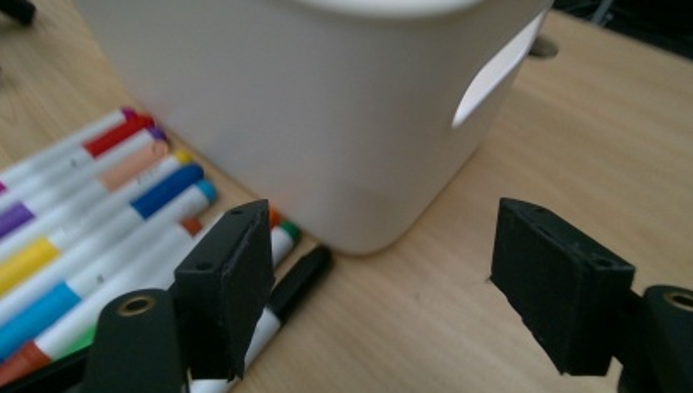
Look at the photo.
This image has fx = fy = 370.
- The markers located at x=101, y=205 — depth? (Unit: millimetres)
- 216 mm
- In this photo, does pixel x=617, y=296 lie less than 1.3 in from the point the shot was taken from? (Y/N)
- N
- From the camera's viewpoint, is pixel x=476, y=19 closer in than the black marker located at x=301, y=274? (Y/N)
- Y
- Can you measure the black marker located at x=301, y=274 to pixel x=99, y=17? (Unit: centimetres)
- 17.6 cm
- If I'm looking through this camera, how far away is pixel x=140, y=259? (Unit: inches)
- 7.7 in
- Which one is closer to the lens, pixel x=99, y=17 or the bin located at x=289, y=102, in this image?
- the bin located at x=289, y=102
